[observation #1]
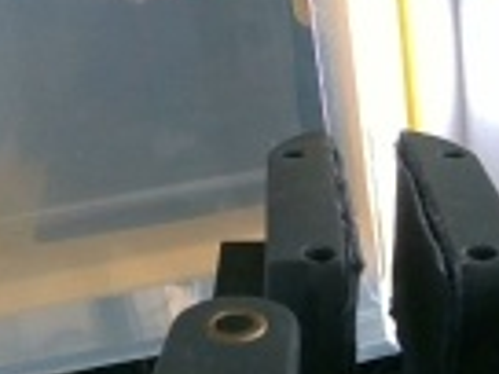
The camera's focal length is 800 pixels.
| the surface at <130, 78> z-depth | 17cm |
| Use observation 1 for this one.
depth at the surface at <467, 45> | 396cm |
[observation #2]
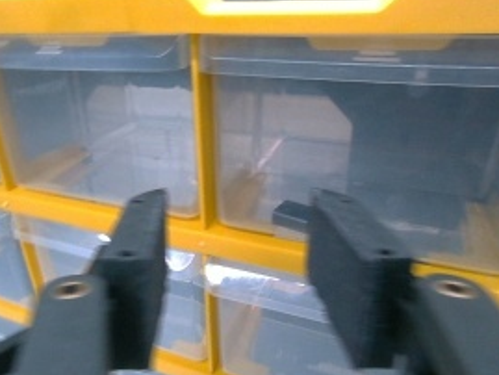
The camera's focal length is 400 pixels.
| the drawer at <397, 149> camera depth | 14cm |
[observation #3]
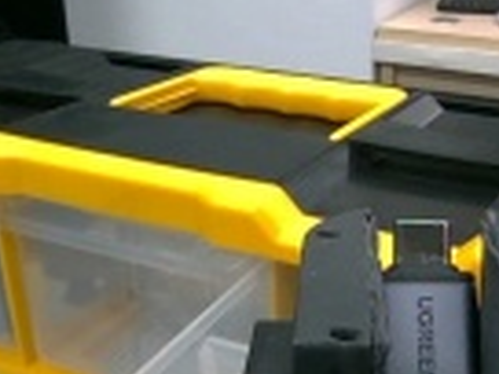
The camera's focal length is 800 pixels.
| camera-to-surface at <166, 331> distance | 30cm |
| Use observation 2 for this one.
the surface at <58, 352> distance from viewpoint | 5cm |
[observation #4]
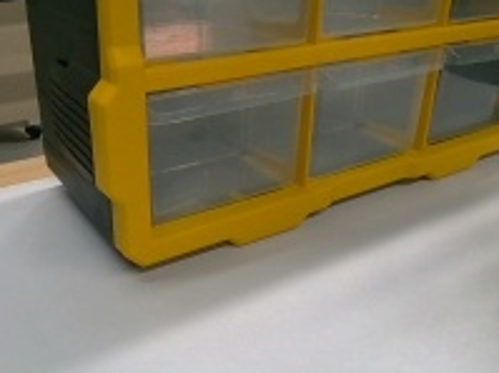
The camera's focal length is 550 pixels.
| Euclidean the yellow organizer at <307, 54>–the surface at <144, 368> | 20cm |
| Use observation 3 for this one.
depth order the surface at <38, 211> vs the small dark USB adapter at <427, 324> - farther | The surface at <38, 211> |
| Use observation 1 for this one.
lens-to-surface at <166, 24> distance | 17cm |
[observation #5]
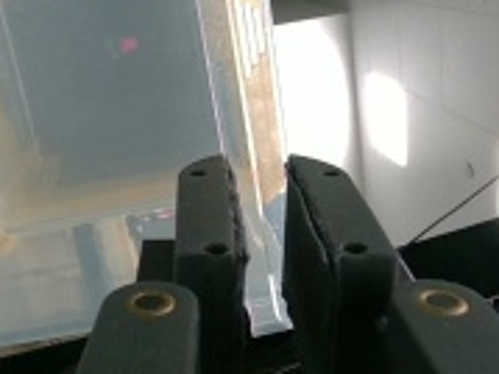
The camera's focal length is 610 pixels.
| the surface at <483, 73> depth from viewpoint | 287cm |
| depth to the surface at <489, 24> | 273cm |
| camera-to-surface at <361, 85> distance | 407cm |
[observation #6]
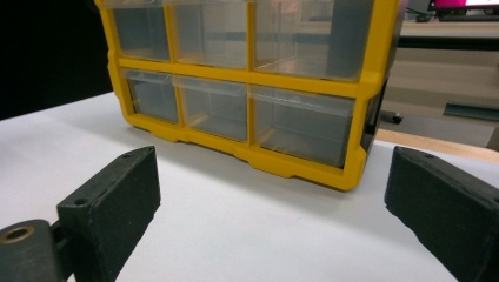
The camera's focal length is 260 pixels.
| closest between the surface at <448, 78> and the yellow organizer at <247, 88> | The yellow organizer at <247, 88> |
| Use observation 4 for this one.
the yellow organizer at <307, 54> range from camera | 33cm |
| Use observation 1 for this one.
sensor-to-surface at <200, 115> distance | 18cm |
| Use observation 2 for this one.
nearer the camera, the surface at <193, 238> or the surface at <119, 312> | The surface at <119, 312> |
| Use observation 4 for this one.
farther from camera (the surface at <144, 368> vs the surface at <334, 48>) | The surface at <334, 48> |
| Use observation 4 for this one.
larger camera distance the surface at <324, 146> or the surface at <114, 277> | The surface at <324, 146> |
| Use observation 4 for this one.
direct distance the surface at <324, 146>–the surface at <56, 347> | 22cm |
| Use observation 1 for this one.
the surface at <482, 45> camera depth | 382cm |
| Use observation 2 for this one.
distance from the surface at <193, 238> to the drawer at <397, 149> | 9cm |
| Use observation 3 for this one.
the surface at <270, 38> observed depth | 154cm |
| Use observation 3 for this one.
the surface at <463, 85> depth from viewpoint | 137cm |
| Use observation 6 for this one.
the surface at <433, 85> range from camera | 119cm |
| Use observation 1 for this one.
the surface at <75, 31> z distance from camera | 17cm |
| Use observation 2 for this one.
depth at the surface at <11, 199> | 21cm |
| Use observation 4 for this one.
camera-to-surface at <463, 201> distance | 42cm |
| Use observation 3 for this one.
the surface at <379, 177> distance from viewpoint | 27cm |
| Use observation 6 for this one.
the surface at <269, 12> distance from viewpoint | 25cm |
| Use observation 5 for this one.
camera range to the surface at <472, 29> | 286cm |
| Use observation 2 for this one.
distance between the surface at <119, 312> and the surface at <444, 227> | 12cm |
